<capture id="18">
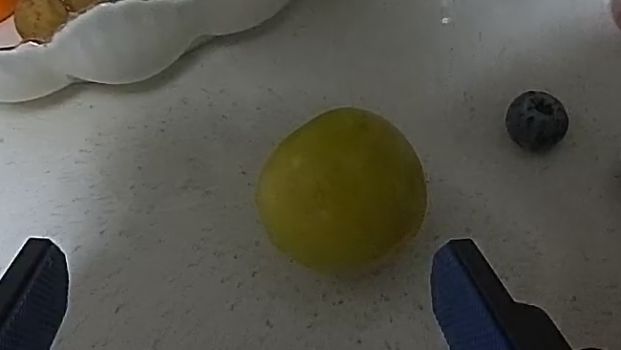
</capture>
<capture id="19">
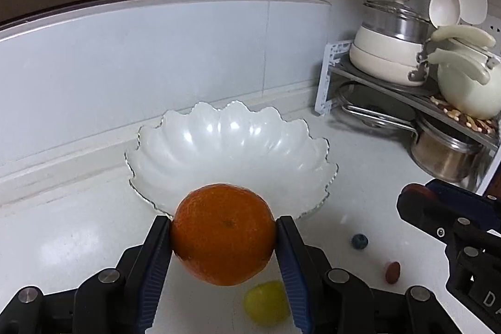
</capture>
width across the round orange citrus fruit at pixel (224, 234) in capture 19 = 4.3cm
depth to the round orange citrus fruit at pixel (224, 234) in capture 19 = 10.3cm
